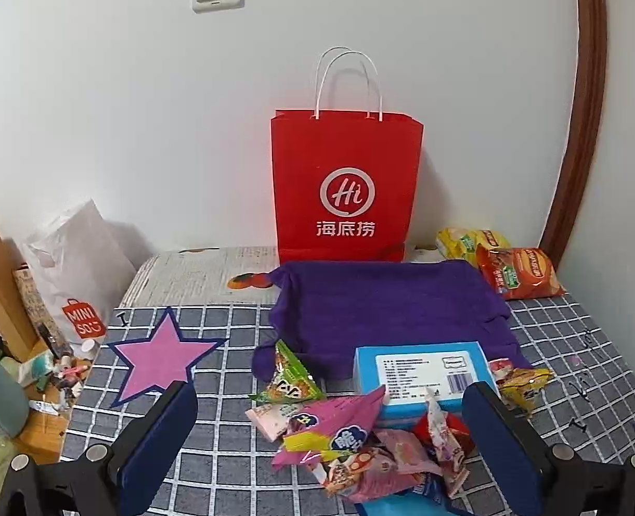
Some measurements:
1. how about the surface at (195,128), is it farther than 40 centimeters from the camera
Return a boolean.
True
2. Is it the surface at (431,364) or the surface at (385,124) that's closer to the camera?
The surface at (431,364)
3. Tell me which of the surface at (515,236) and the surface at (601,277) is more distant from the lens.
The surface at (515,236)
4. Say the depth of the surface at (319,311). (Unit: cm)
47.6 centimeters
